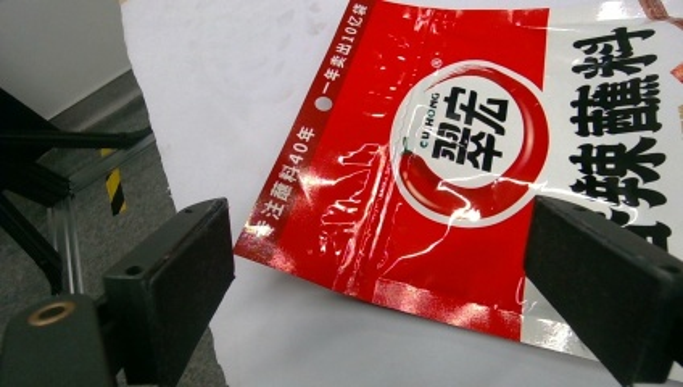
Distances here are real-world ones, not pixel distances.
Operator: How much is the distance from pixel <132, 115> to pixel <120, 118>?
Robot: 0.058 metres
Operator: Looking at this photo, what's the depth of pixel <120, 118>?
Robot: 1.295 metres
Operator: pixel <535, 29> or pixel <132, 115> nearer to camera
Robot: pixel <535, 29>
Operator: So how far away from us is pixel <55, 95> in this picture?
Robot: 1.231 metres
